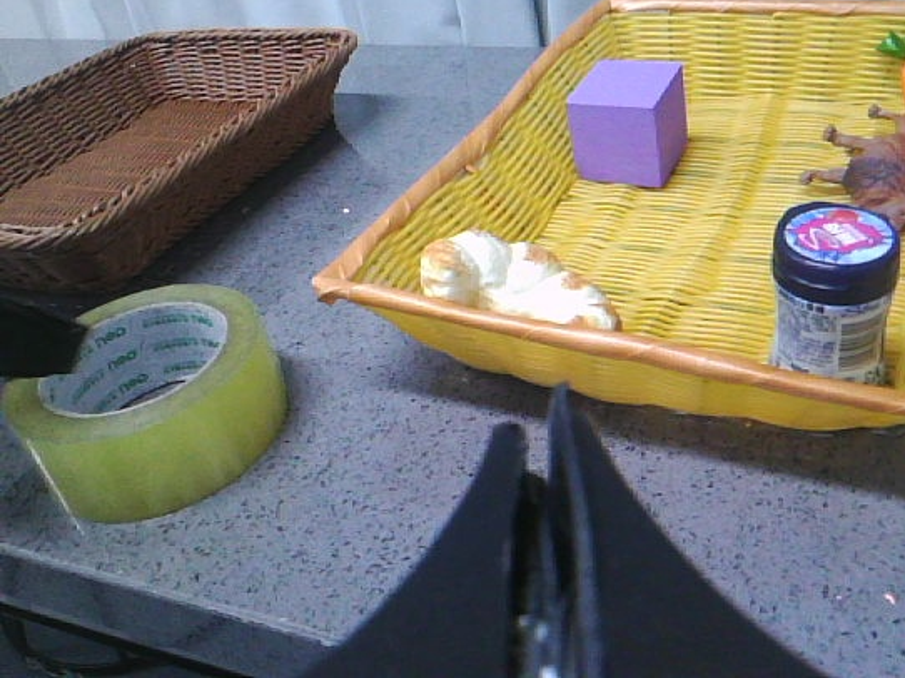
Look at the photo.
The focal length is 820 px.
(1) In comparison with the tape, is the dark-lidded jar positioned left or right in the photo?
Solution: right
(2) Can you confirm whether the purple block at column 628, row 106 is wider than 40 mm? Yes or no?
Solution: yes
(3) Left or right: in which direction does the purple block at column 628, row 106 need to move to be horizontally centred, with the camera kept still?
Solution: left
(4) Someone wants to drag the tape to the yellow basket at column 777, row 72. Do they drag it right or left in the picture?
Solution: right
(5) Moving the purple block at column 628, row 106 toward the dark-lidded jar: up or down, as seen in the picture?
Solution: down
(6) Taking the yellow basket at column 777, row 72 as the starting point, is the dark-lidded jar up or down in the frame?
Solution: down
